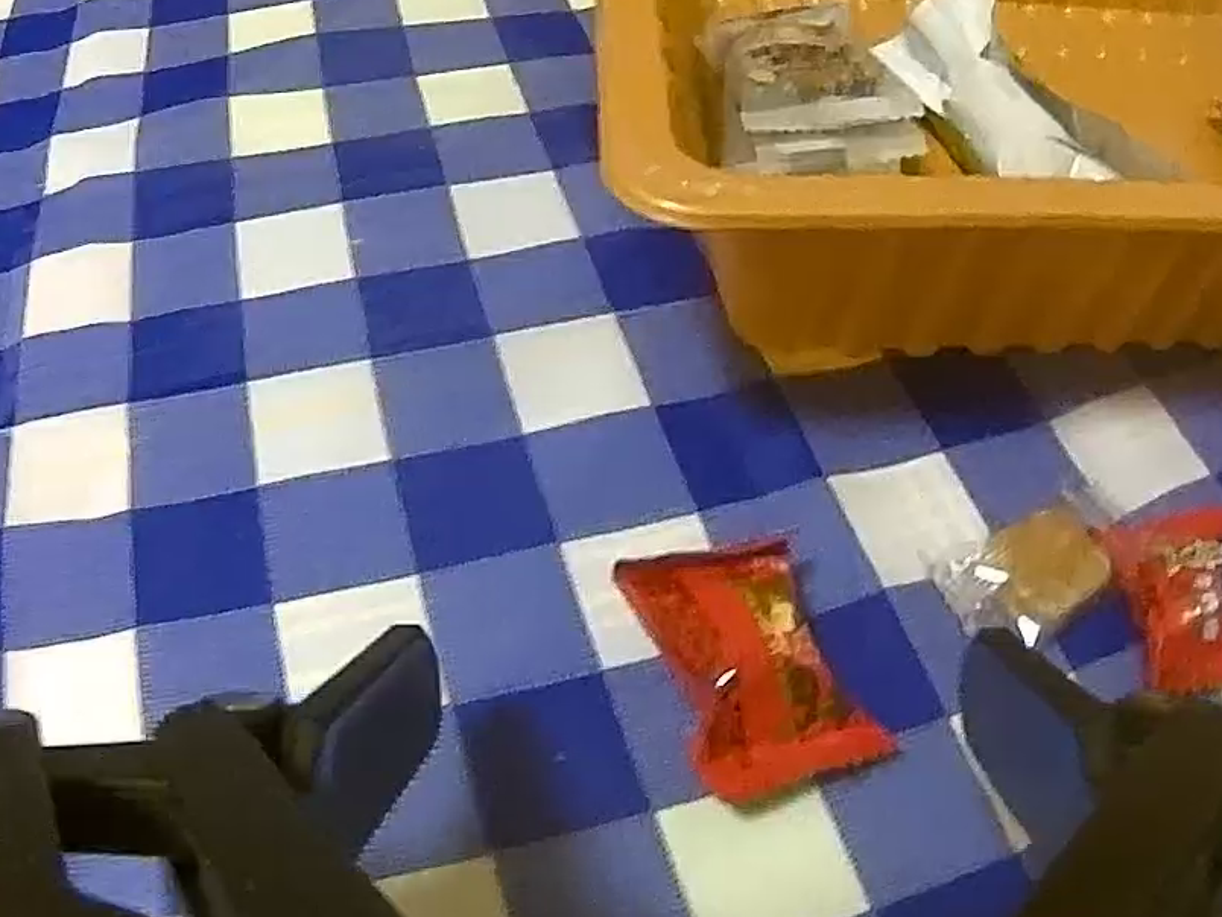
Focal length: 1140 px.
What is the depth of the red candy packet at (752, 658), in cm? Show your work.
True size ≈ 4.2 cm
Opposite edges: (707, 552), (805, 780)
Size in the image = sqrt((805 - 707)^2 + (780 - 552)^2) = 248 px
Distance from the camera = focal length * true size / size in the image = 1140 * 4.2 / 248 = 19.3 cm
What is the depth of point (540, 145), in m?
0.295
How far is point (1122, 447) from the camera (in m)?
0.236
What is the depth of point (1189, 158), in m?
0.311
